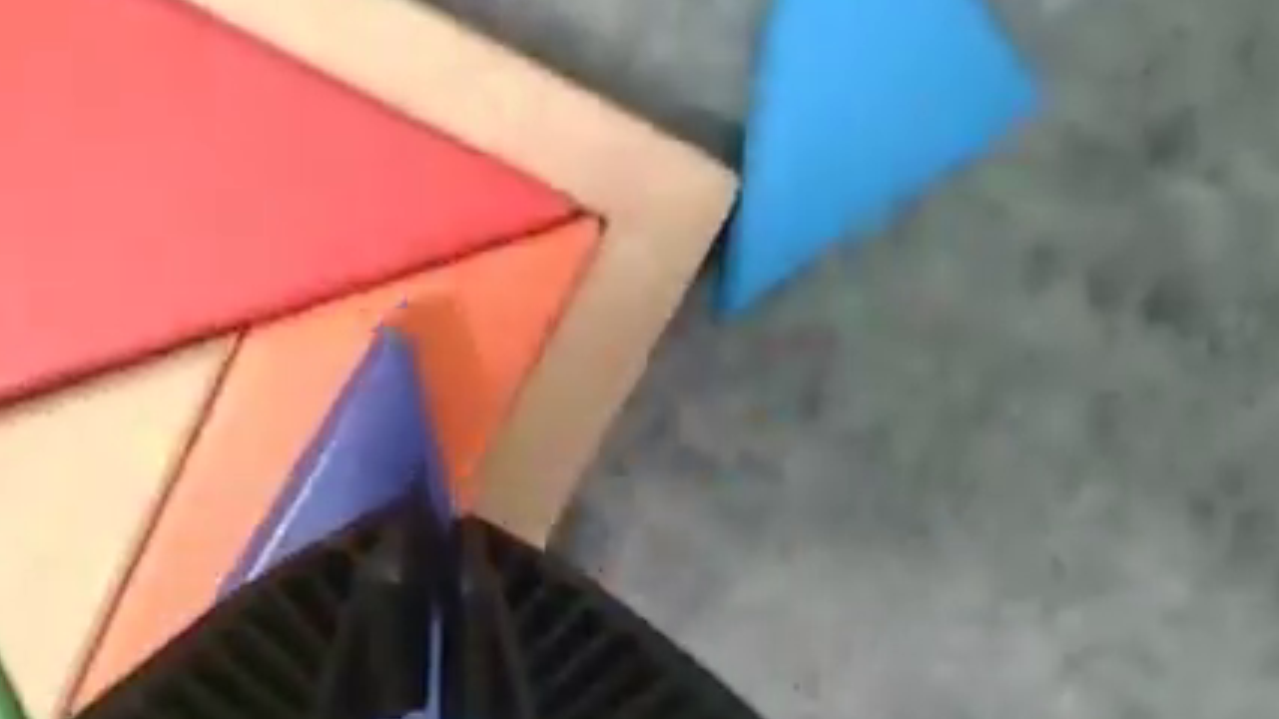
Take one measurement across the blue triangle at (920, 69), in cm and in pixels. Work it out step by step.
Real size ~ 2.5 cm
Endpoints: (757, 44), (1033, 87)
Apparent size = sqrt((1033 - 757)**2 + (87 - 44)**2) = 279 px
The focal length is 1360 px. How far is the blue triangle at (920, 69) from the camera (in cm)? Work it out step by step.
Depth = focal length * real size / apparent size = 1360 * 2.5 / 279 = 12.2 cm
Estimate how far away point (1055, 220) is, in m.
0.134
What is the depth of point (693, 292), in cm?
13.6
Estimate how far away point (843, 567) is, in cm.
14.5
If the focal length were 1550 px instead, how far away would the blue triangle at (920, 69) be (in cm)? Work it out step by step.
Depth = focal length * real size / apparent size = 1550 * 2.5 / 279 = 13.9 cm
